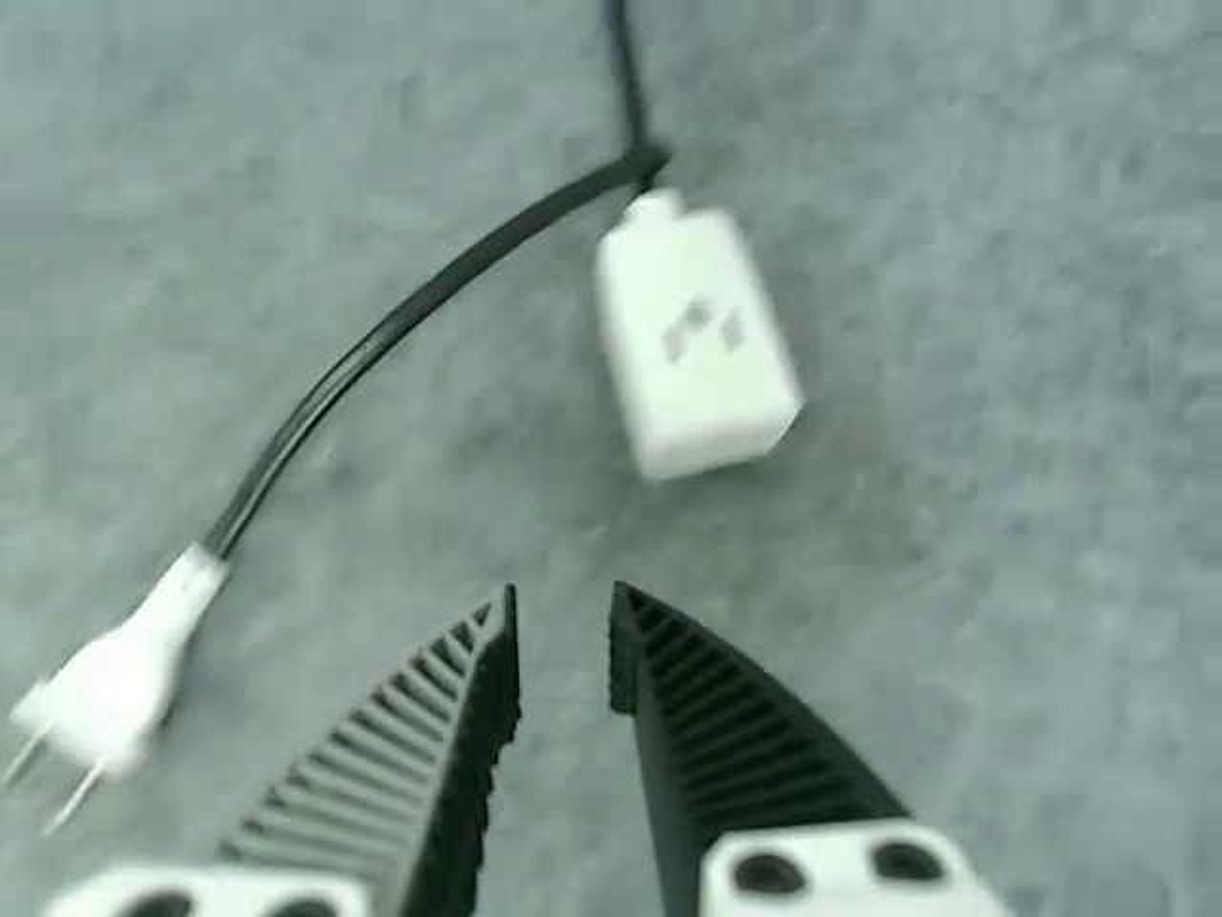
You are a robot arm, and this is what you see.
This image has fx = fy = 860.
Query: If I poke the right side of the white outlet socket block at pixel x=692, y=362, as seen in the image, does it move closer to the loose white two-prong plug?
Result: yes
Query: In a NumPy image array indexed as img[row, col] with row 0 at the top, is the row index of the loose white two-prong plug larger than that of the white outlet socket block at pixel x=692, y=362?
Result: yes
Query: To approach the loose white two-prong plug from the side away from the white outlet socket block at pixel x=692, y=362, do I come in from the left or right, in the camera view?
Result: left
